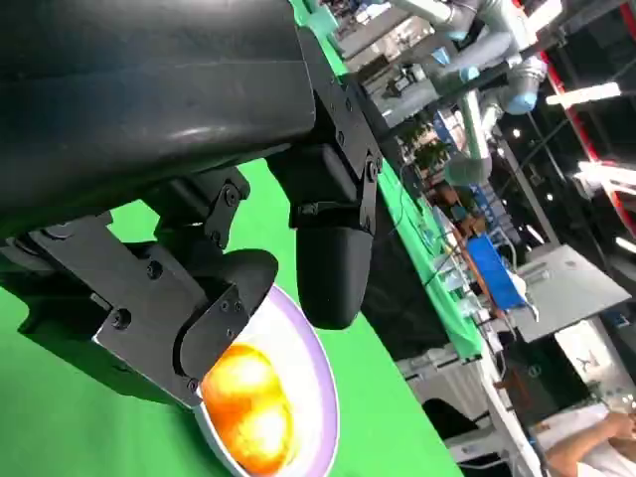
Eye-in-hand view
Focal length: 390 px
Q1. dist the plated bread at pixel (x=243, y=412) to the spot at pixel (x=339, y=358)?
A1. ~10.3 inches.

Q2. Would you say the spot at pixel (x=499, y=363) lies more than 82 inches from where the camera is? True or false?
A2. False.

Q3. What's the depth to the plated bread at pixel (x=243, y=412)?
A3. ~10.9 inches.

Q4. Please estimate how far the spot at pixel (x=309, y=446) lies from the spot at pixel (x=31, y=343).
A4. ~9.9 inches.

Q5. I need the actual distance from the spot at pixel (x=499, y=363) to the spot at pixel (x=406, y=59), not the on-screen one.
A5. ~52.5 inches.

Q6. What's the distance to the spot at pixel (x=390, y=322) from the camera position?
A6. ~45.7 inches.

Q7. What's the length of the vector from the spot at pixel (x=390, y=322) to the spot at pixel (x=40, y=408)?
A7. ~40.7 inches.

